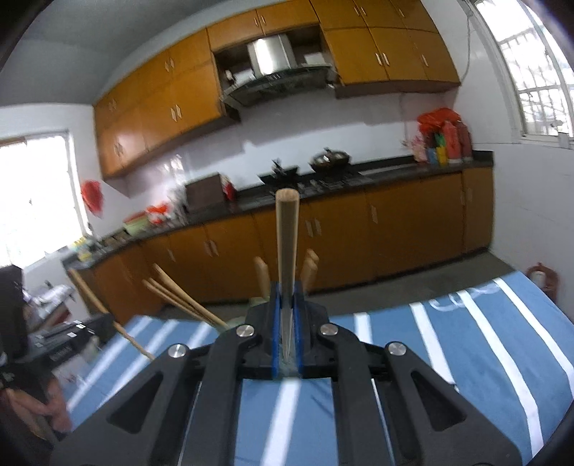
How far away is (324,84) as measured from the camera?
1531mm

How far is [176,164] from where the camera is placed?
200.8 centimetres

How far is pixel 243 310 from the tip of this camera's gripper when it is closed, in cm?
165.6

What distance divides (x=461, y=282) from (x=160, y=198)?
291.8 centimetres

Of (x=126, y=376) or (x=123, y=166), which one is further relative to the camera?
(x=123, y=166)

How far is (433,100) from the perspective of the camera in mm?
1483

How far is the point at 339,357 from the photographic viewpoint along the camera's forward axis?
61 millimetres

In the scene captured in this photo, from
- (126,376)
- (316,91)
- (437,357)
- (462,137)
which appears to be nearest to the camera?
(437,357)

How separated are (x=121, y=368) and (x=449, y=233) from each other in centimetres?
194.9

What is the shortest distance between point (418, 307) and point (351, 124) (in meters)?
1.74

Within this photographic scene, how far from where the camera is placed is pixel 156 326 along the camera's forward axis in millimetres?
555

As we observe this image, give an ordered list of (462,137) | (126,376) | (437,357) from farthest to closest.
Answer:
(462,137) → (126,376) → (437,357)

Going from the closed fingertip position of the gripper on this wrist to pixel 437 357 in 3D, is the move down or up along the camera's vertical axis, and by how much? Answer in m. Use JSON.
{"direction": "down", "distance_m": 0.179}

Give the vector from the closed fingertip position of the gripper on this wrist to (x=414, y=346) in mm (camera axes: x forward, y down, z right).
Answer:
(188, 171, 236)

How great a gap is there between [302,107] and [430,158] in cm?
120.8

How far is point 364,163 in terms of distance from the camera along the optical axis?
1778 mm

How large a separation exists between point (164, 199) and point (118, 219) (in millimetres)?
636

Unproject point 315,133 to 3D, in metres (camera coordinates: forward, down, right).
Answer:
(1.773, -0.873, 0.257)

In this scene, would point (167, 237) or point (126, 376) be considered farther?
point (167, 237)

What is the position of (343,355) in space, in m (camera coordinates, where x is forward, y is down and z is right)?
(0.061, 0.039, 0.018)

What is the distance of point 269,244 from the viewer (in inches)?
59.93

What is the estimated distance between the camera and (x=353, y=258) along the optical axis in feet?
4.88

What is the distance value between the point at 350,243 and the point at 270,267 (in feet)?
1.93

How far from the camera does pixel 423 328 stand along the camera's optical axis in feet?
1.15

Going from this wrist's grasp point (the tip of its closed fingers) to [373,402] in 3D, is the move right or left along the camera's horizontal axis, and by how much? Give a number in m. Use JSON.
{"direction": "right", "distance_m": 0.021}

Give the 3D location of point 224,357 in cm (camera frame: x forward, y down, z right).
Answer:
(6.0, 3.9, -2.0)

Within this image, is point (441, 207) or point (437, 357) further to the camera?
point (441, 207)
